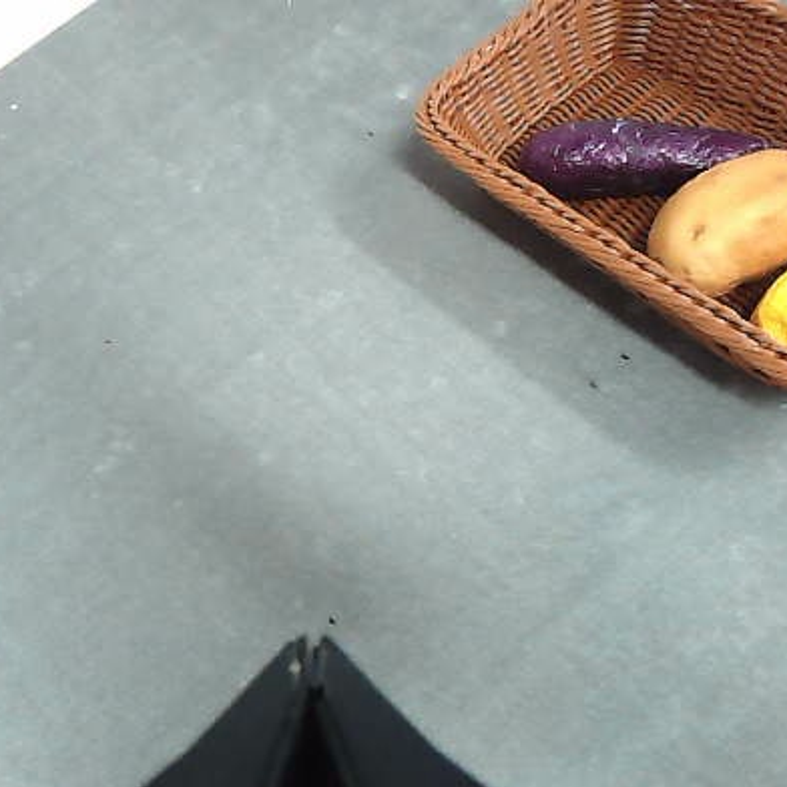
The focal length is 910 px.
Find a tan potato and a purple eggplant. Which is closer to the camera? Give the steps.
Tan potato: pixel (747, 215), depth ≈ 45.9 cm
Purple eggplant: pixel (619, 155), depth ≈ 51.5 cm
Depths: 45.9 < 51.5
Closer to the camera: tan potato
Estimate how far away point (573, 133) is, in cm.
52.6
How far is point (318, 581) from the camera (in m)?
0.48
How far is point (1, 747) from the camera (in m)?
0.47
